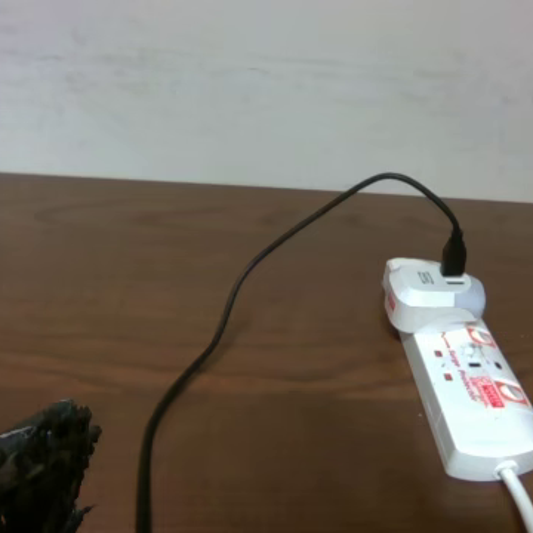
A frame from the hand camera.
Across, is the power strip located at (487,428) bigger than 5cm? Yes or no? yes
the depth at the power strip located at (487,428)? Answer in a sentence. The z-distance from the camera to the power strip located at (487,428) is 27.5cm.
